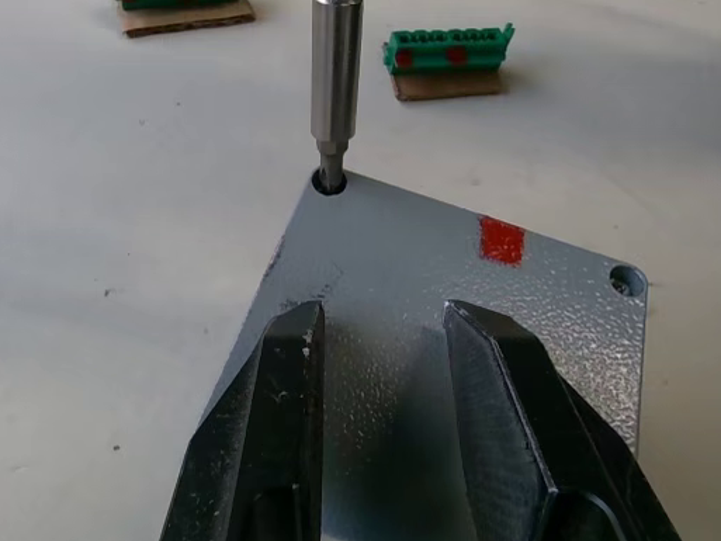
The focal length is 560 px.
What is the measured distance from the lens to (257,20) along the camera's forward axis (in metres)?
0.22

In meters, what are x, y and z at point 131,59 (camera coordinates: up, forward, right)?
(0.077, 0.198, -0.084)

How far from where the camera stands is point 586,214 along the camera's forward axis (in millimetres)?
197

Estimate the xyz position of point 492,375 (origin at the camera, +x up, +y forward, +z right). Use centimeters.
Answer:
(-1.4, 7.6, 1.8)

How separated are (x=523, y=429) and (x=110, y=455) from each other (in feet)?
0.36

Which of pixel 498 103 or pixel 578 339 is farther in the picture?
pixel 498 103

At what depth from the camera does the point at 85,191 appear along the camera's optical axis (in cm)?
16.7

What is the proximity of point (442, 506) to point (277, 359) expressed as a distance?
0.130 feet

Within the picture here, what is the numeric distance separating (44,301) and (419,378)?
0.11 meters

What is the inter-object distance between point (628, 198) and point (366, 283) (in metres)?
0.14

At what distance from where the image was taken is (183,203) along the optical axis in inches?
6.75

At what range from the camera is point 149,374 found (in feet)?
0.47

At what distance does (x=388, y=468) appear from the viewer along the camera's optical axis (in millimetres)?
92

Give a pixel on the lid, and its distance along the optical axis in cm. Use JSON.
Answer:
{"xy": [471, 290], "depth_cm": 11.0}

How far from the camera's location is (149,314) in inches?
5.97

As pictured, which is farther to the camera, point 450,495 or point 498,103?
point 498,103

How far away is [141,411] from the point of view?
0.14 metres
